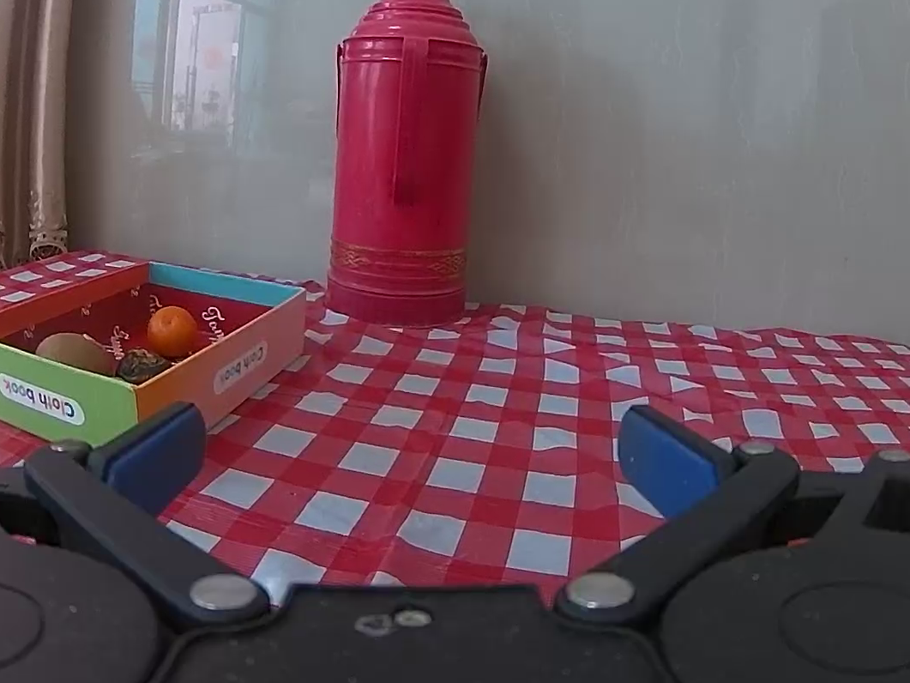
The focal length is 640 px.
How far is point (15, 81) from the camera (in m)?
0.767
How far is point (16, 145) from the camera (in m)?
0.790
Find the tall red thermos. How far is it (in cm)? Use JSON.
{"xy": [402, 157], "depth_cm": 58.2}
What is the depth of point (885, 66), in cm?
59.6
